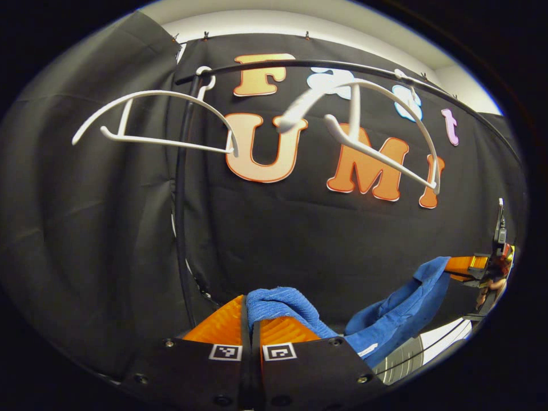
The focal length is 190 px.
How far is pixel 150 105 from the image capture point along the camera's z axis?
50.1 centimetres

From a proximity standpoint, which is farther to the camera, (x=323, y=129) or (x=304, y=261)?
(x=304, y=261)

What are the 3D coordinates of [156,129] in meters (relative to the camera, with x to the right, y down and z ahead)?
(-0.469, -0.362, 0.573)

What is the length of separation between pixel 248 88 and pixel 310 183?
0.53m

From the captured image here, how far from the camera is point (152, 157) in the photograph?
1.906 ft

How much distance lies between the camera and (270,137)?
67.8 cm

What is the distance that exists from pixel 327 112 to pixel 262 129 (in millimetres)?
280

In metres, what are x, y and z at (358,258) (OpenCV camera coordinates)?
(0.397, 0.273, 0.754)

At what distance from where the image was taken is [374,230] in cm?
70.7

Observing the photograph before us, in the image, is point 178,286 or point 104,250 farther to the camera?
point 178,286

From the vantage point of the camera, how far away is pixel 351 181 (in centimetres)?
67.5

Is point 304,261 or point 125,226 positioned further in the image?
point 304,261

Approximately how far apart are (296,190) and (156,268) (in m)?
0.73

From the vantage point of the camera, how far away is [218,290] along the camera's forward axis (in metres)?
0.99

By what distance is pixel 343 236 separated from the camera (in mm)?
749

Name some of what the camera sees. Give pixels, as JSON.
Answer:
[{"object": "black clothes rail", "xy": [321, 63]}, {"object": "black upright pole", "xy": [181, 217]}]

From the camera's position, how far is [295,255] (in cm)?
82.7

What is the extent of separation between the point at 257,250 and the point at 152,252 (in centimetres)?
49.1
